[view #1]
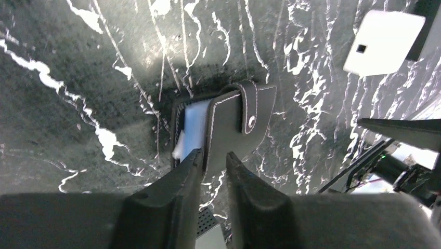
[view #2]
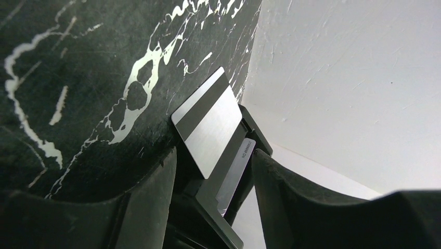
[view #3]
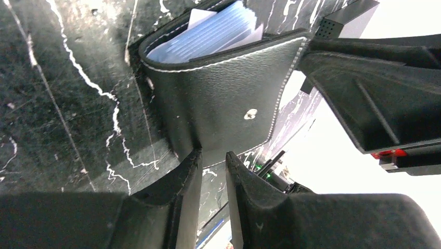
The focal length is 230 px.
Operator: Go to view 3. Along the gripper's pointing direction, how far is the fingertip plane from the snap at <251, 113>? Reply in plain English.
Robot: About 1.3cm.
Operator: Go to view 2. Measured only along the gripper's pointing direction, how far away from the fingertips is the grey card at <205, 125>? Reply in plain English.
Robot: Roughly 2.4cm.
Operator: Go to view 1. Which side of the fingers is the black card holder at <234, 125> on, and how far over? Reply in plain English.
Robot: It comes to 1.6cm right.
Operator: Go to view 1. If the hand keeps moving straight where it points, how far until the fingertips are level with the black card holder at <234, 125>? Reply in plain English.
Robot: Something like 3.0cm.
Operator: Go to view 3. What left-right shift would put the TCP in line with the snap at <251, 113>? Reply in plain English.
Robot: Something like 2.4cm right.
